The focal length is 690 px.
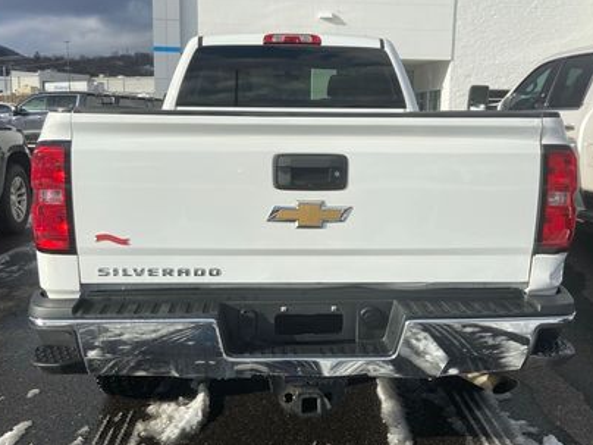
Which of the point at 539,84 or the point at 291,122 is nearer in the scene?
the point at 291,122

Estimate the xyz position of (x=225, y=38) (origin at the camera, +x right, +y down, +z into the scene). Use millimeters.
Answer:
(-500, -1290, 4866)

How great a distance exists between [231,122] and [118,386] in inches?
68.4

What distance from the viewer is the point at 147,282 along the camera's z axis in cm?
285

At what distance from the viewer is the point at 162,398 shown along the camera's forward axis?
12.7 ft

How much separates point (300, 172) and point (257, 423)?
1511 mm

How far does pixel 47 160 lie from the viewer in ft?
8.91

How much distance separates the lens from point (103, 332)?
2693 millimetres

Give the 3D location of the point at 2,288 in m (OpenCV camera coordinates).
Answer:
(-2.63, 0.59, 6.19)

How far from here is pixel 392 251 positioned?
2875 mm

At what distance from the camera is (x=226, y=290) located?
9.44 feet

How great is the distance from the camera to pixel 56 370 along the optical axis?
9.35ft

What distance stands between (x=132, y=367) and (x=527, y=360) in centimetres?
164

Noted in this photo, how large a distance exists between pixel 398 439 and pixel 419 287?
936 mm

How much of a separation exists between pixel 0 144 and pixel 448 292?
251 inches

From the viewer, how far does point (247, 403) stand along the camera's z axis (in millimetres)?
3857

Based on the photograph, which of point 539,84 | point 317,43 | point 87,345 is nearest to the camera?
point 87,345

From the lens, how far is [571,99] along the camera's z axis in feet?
22.0

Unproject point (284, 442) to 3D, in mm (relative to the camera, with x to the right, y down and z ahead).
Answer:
(-62, 1098, 3423)

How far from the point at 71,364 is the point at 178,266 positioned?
22.9 inches

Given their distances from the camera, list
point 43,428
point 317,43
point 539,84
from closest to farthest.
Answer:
1. point 43,428
2. point 317,43
3. point 539,84

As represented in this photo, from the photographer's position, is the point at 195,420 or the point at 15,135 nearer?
the point at 195,420

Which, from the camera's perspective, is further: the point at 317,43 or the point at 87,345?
the point at 317,43
